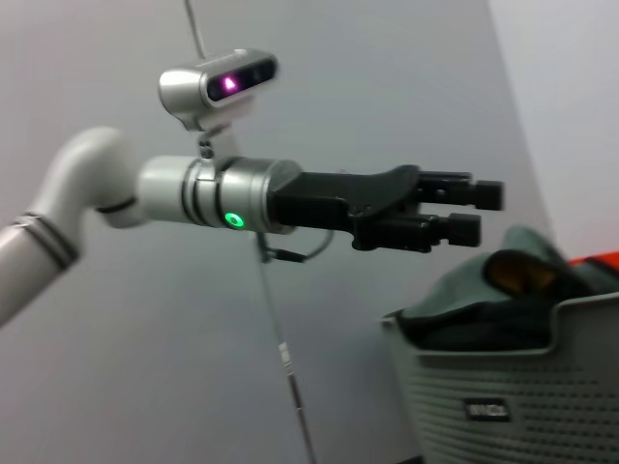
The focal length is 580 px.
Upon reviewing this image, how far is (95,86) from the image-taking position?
689mm

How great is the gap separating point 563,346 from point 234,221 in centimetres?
26.5

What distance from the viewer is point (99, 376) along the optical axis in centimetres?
66.0

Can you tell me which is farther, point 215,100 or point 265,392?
point 265,392

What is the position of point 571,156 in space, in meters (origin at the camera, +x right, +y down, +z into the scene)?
(0.319, -0.097, 0.740)

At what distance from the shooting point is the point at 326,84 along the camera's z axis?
2.457ft

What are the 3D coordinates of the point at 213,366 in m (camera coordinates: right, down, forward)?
(-0.120, 0.156, 0.689)

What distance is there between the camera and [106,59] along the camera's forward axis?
694 millimetres

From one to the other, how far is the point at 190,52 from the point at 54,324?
35.4cm

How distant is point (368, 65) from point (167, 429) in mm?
510

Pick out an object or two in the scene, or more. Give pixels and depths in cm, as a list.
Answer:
- box (522,406): 49.0 cm
- bunched towel (503,309): 51.6 cm

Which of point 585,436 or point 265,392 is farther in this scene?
point 265,392

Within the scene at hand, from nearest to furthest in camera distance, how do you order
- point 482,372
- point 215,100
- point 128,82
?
1. point 215,100
2. point 482,372
3. point 128,82

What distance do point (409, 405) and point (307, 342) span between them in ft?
0.489

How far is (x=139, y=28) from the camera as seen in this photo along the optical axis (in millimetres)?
705

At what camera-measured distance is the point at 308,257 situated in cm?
71.0

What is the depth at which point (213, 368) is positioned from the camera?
0.689 m

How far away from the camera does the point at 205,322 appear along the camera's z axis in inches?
27.18
